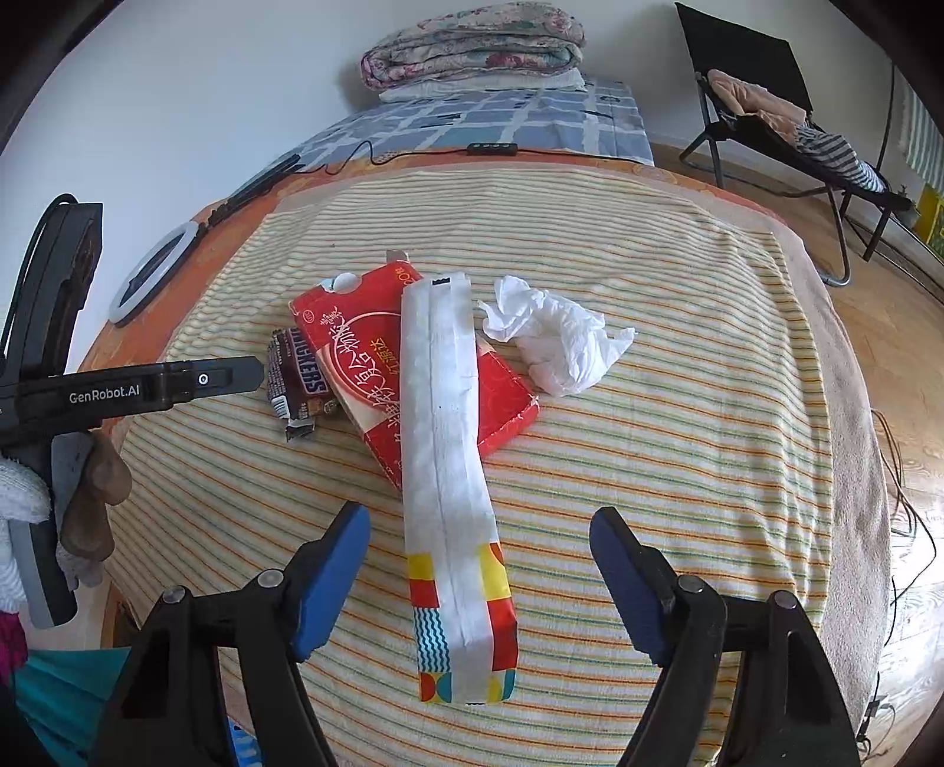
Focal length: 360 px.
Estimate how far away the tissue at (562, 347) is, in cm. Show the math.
Actual span ≈ 6.9 cm
Edge pixels: (485, 312), (608, 368)
Apparent span = √((608 - 485)² + (368 - 312)²) = 135 px
Depth = focal length × actual span / apparent span = 360 × 6.9 / 135 = 18.4 cm
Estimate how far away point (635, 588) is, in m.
0.076
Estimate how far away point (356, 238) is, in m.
0.298
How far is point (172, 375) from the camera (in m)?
0.117
